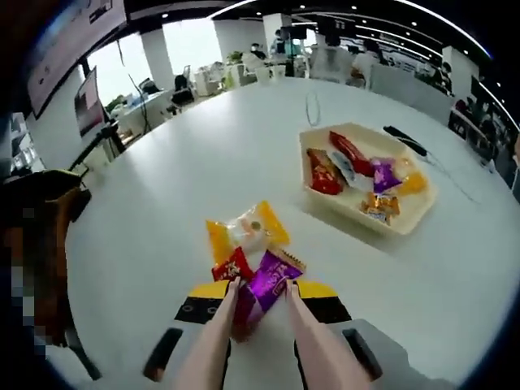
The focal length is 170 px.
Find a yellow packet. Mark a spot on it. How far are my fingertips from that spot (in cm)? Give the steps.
Where the fingertips would meet: at (277, 271), depth ≈ 12.8 cm
Yellow packet: at (257, 229), depth ≈ 16.0 cm
Ahead = object depth - fingertip depth = 16.0 - 12.8 = 3.2 cm
Right of the fingertips ≈ -1.7 cm
Down from the fingertips ≈ -2.9 cm
Distance = √(ahead² + right² + down²) = √(3.2² + (-1.7)² + (-2.9)²) = 4.6 cm
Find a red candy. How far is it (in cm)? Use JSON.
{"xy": [361, 166], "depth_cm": 20.3}
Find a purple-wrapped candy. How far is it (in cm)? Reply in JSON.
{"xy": [261, 292], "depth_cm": 12.4}
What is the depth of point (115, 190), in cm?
26.8
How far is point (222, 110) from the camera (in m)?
0.456
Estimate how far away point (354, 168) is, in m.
0.206
